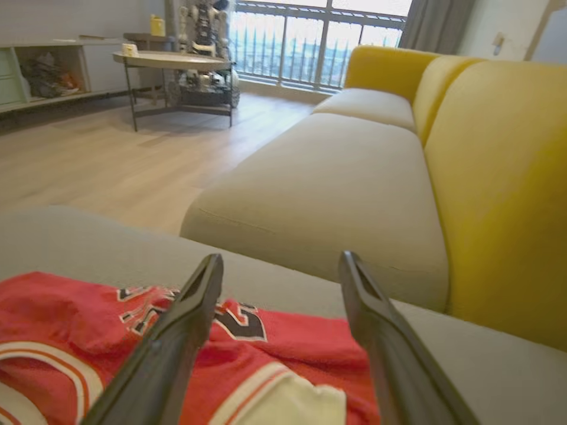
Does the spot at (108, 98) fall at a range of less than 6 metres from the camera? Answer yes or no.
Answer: Yes
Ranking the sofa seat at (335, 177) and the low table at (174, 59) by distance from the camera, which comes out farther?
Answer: low table
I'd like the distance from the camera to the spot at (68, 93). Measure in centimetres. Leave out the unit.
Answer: 187.5
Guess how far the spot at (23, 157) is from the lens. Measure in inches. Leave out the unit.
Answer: 55.1
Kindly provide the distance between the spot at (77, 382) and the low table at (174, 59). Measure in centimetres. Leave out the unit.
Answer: 193.1
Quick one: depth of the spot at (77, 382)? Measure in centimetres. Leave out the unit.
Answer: 23.0
